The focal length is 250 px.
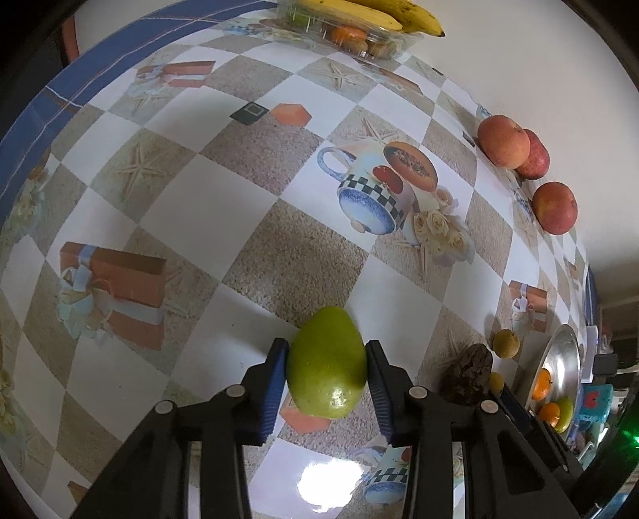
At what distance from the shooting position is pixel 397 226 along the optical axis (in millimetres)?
160

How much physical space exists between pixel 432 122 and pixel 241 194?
0.207m

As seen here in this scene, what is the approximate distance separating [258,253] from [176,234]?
51mm

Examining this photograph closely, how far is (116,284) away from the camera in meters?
0.103

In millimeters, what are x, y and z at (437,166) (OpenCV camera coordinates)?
(100, -101, 183)

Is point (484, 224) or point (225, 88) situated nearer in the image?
point (225, 88)

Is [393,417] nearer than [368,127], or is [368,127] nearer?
[393,417]

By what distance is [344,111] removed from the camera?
6.61 inches

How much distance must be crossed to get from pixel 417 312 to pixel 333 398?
0.086 m

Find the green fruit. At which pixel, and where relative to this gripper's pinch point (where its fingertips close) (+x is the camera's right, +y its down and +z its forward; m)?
(326, 365), offset (0.002, 0.001, -0.032)

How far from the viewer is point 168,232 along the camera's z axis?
0.118 metres

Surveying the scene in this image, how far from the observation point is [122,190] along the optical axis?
0.111 metres

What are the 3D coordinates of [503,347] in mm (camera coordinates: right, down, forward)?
(144, 54, 153)

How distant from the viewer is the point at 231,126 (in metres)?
0.140

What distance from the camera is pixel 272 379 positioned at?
0.286 feet

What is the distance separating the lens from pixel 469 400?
0.123 m

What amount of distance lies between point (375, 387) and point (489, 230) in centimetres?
18.6

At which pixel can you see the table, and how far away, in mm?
[248,223], 133 mm

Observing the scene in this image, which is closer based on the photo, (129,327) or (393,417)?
(393,417)
